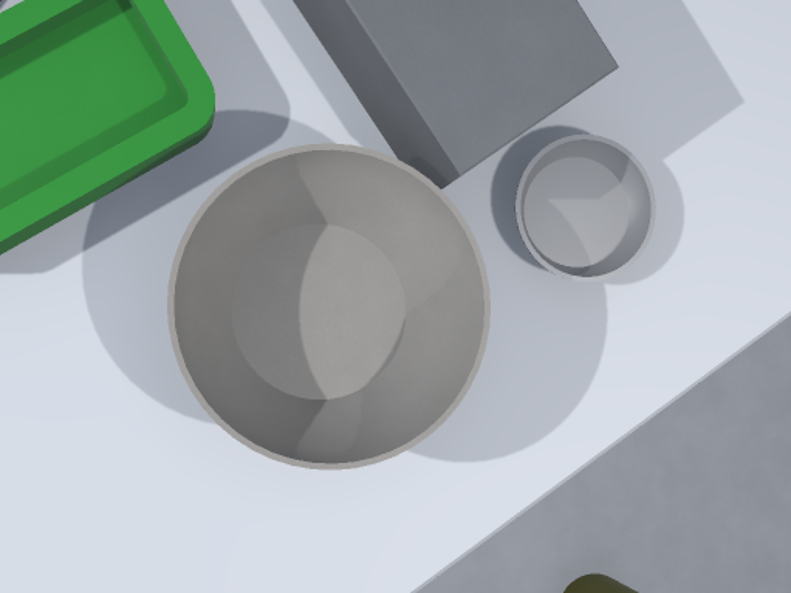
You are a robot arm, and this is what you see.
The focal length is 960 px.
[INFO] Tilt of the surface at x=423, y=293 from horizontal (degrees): 56
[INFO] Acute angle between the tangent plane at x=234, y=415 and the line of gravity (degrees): 25
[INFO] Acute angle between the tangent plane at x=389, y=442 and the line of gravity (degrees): 23
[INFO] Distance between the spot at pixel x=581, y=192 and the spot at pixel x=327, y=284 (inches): 4
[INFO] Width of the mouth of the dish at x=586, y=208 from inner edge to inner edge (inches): 2
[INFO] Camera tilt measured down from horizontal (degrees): 78
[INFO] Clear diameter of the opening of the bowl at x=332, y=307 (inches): 4
